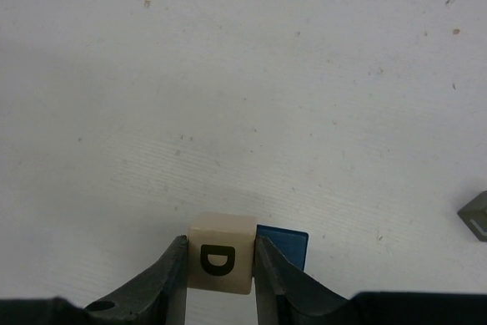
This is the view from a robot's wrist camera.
> teleop check: sideways distance from claw to the dark olive cube, in cm?
Right by 17.9cm.
> Would the blue block at (291, 241) remain out ahead of the end effector after it moves 3cm forward?
No.
> Check the distance from my fingertips to the tan wooden block at (221, 239). [cm]
0.5cm.
> Must the end effector translate rightward to align with the blue block at (291, 241)?
Yes.
